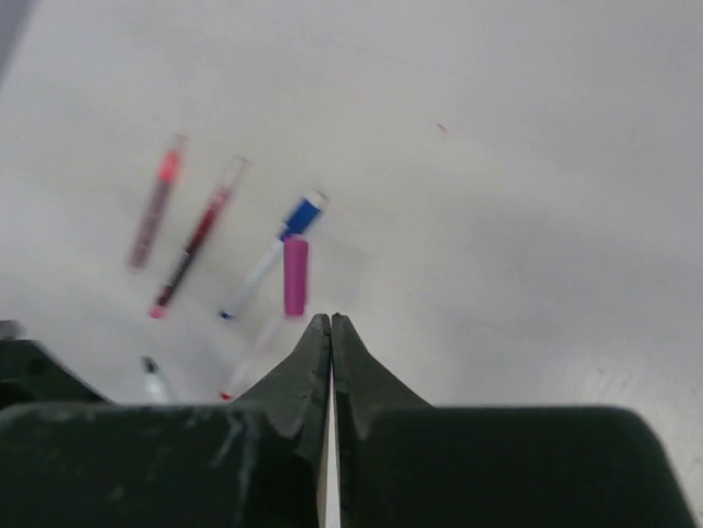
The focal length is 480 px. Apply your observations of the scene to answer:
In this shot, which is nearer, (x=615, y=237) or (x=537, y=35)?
(x=615, y=237)

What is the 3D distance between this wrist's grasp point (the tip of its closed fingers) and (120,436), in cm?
11.7

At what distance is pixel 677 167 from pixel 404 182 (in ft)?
0.484

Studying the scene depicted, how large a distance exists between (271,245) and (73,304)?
0.678 feet

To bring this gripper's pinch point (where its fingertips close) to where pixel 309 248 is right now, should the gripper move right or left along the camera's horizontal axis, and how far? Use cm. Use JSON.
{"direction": "left", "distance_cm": 2.4}

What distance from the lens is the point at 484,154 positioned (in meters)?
0.291

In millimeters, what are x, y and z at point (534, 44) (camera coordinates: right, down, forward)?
(110, -133, 290)

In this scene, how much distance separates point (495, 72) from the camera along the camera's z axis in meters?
0.296

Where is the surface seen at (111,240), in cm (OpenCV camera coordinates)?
(-20.7, -2.0, 40.1)

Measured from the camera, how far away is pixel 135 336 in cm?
37.5

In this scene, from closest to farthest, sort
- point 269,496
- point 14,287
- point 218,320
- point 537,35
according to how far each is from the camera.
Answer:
point 269,496 → point 537,35 → point 218,320 → point 14,287

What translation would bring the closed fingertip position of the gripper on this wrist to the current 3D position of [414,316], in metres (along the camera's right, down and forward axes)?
(0.044, 0.013, 0.143)

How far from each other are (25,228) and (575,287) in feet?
1.574

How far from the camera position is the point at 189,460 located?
32mm

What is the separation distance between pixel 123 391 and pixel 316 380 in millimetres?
340

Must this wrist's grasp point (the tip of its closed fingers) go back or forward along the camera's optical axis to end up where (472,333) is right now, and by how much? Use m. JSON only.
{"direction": "forward", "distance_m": 0.129}

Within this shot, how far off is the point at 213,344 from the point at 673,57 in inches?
13.19

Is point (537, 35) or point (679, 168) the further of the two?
point (537, 35)

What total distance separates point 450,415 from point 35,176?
53.6 cm

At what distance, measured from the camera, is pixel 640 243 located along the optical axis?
0.253 metres

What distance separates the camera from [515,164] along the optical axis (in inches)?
11.16

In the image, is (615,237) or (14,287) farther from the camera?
(14,287)

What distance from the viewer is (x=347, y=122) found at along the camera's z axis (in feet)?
1.084

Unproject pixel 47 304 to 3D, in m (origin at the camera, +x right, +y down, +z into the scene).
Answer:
(-0.277, 0.037, 0.420)

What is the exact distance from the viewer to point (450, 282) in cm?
28.7

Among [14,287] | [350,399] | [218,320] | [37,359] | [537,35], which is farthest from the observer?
[14,287]

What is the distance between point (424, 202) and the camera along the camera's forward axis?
0.988 feet
